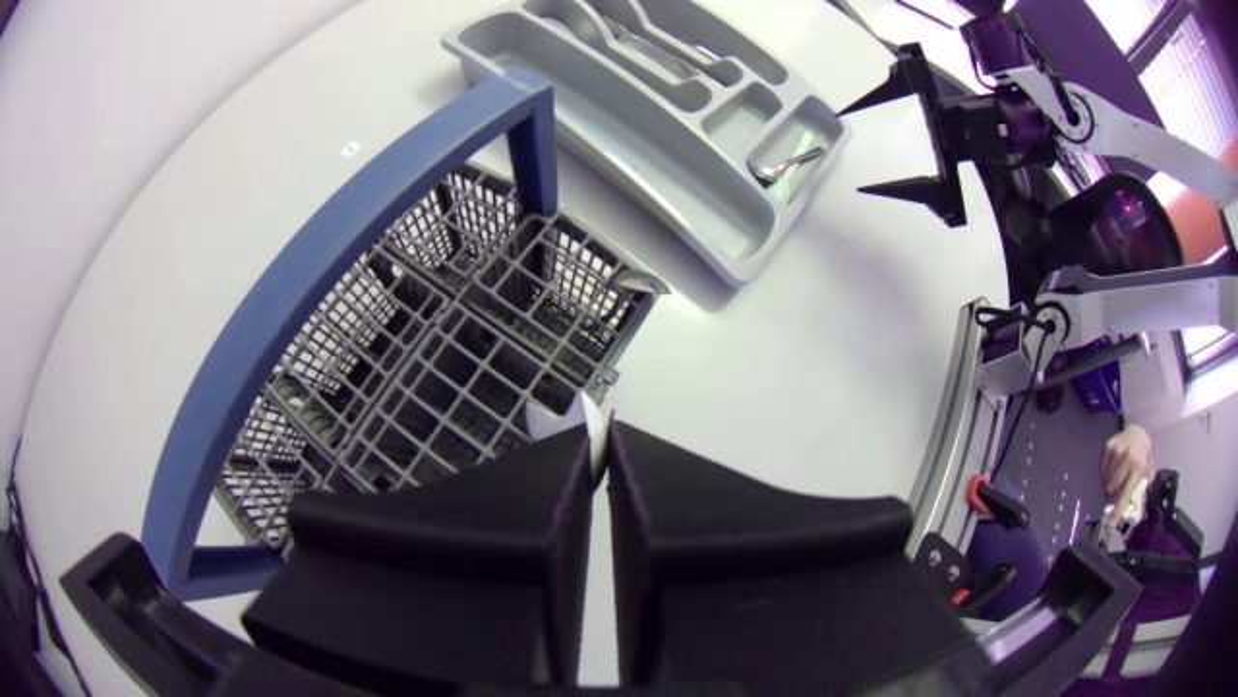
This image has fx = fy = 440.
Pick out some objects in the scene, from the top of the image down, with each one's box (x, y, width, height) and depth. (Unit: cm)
gray plastic cutlery tray: [443, 0, 406, 287]; 40.0 cm
silver spoon: [747, 147, 79, 41]; 37.9 cm

